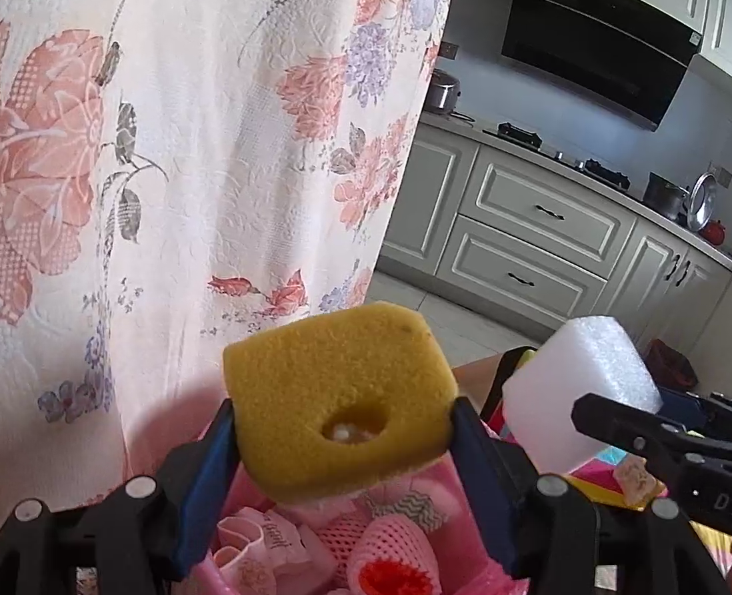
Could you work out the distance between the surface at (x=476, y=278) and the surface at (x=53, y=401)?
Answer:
I get 183 cm.
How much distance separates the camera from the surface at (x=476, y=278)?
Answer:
Close to 183 cm.
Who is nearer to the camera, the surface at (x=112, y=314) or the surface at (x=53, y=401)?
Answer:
The surface at (x=53, y=401), I think.
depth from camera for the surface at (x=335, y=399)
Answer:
Close to 11 cm.
